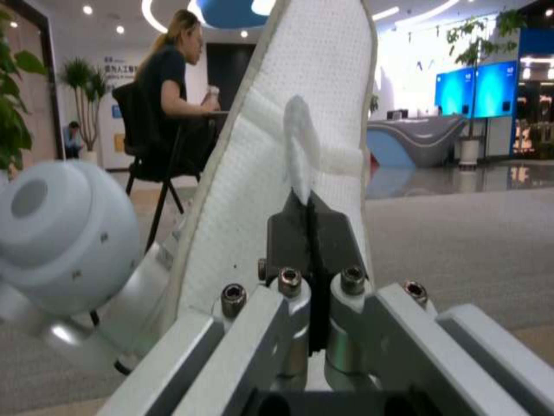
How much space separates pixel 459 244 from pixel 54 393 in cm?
209.4

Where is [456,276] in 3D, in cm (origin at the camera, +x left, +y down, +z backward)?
(-89.0, 26.1, -139.4)

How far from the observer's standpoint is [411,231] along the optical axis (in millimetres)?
2115

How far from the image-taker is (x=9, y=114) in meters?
2.450

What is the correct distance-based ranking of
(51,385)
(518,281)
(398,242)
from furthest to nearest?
(398,242)
(518,281)
(51,385)

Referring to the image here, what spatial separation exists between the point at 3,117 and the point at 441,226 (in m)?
3.777

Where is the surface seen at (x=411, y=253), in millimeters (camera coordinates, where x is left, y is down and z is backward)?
(-805, 215, -1701)

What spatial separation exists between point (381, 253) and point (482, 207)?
1.693m

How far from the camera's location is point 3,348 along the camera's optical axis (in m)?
1.018

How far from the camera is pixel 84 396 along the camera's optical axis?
2.661ft

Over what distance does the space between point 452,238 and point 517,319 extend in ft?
3.004

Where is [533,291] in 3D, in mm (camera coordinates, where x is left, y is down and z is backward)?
(-1123, 280, -1228)

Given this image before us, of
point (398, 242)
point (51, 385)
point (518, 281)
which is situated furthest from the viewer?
point (398, 242)

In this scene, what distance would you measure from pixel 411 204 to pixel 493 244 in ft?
4.215

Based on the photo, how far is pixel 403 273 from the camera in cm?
145.2

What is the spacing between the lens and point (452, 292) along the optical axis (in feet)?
4.108

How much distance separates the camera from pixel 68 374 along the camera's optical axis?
88.4 centimetres

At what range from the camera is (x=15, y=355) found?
0.983 meters

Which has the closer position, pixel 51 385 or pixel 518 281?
pixel 51 385

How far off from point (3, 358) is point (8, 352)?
3.5 centimetres

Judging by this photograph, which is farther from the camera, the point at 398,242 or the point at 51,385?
the point at 398,242

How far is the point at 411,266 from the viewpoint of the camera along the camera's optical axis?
1541mm
